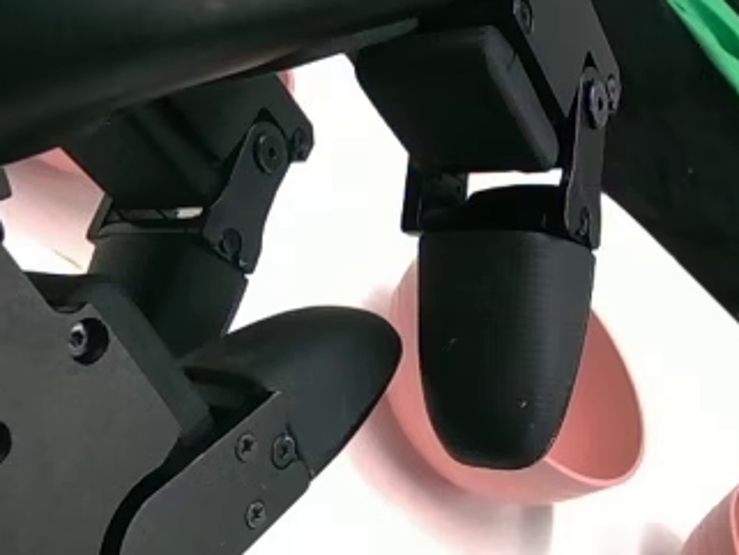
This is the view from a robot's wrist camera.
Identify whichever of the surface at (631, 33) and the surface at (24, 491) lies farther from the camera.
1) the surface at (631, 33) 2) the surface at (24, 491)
1) the surface at (631, 33)

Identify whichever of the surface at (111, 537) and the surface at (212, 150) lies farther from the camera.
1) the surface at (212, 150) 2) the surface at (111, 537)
1) the surface at (212, 150)

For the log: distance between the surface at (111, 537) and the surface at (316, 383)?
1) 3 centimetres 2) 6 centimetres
1) 3 centimetres

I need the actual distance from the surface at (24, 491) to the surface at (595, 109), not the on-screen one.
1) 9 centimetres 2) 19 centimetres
1) 9 centimetres

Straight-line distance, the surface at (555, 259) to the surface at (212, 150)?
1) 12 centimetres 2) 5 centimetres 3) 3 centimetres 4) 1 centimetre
2) 5 centimetres

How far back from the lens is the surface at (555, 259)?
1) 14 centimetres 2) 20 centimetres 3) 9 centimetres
1) 14 centimetres

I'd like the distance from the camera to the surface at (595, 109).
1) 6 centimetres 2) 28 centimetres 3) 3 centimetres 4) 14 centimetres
4) 14 centimetres

